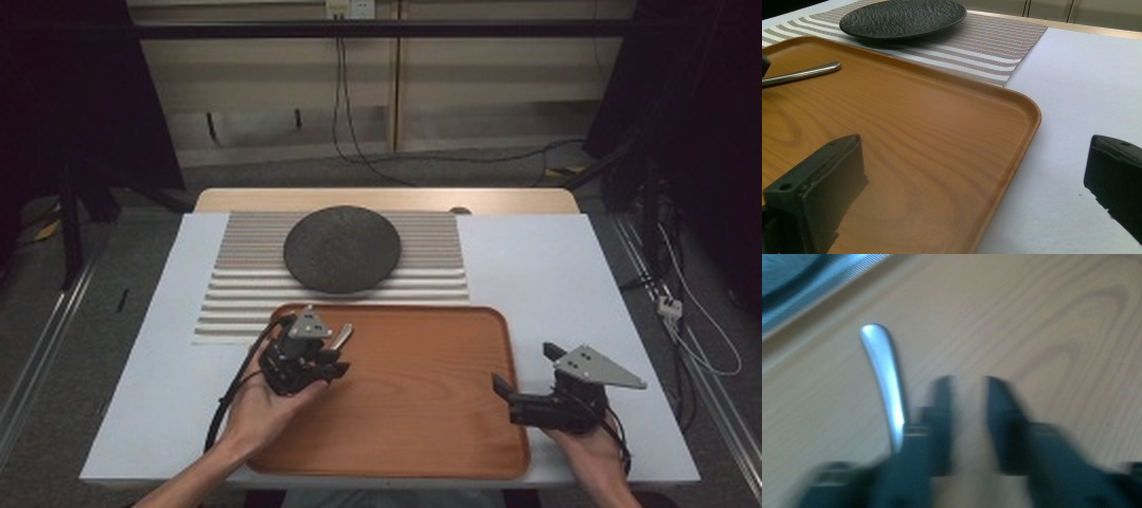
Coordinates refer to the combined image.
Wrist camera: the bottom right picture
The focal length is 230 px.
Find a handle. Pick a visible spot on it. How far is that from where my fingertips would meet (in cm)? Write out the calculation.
Where the fingertips would meet: at (966, 396), depth ~ 11.4 cm
Handle: at (881, 365), depth ~ 14.2 cm
Ahead = object depth - fingertip depth = 14.2 - 11.4 = 2.8 cm
Right of the fingertips ~ -5.0 cm
Down from the fingertips ~ -1.7 cm
Distance = sqrt(ahead**2 + right**2 + down**2) = sqrt(2.8**2 + (-5.0)**2 + (-1.7)**2) = 6.0 cm
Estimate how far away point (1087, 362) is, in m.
0.153
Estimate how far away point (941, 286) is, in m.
0.173
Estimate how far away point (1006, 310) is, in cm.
16.7
